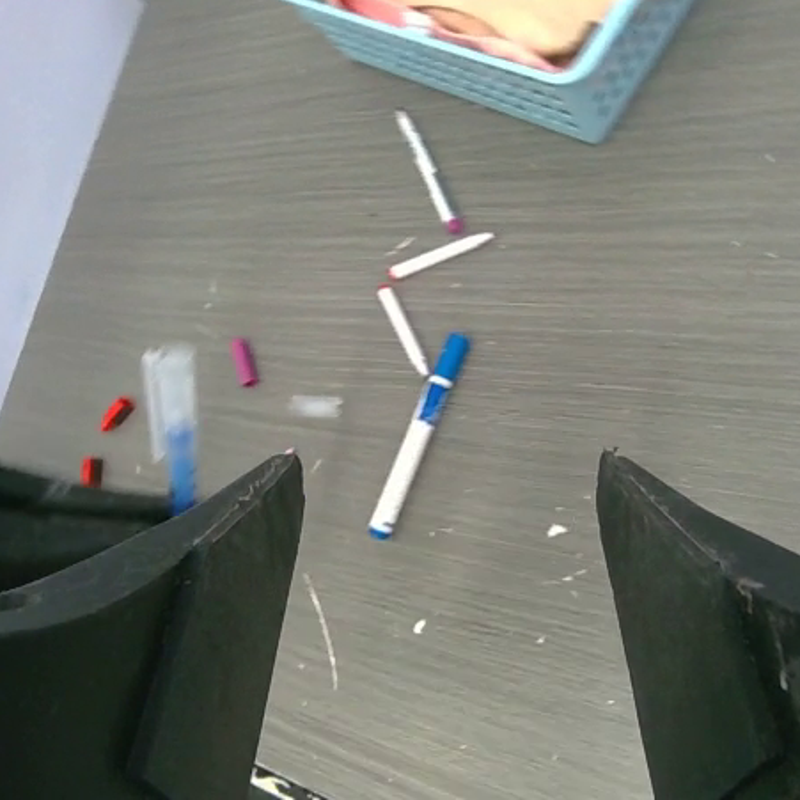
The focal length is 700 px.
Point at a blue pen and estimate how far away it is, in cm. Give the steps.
Pixel: (433, 400)
Edge pixels: (375, 538), (461, 333)
Apparent span = sqrt((461 - 375)^2 + (538 - 333)^2) = 222 px
Real span ≈ 14.5 cm
Depth = focal length * real span / apparent span = 700 * 14.5 / 222 = 45.7 cm
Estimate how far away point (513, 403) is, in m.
0.448
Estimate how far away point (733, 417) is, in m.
0.387
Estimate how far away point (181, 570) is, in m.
0.086
